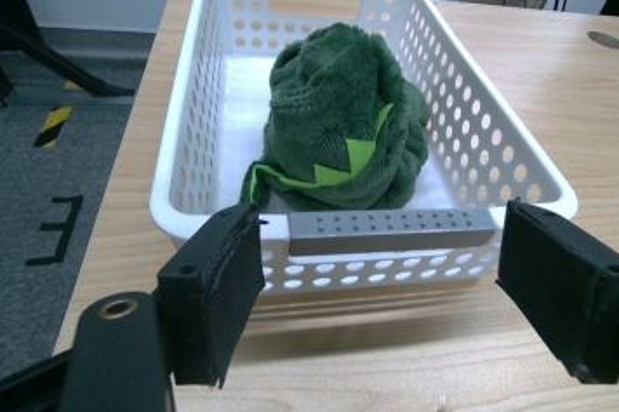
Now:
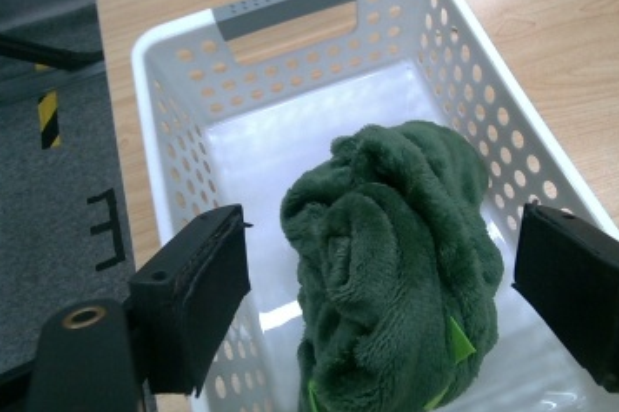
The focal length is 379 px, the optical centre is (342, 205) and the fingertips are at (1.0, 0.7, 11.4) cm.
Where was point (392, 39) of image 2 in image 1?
[384, 22]
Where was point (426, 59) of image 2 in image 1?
[406, 44]
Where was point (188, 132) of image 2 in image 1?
[214, 54]
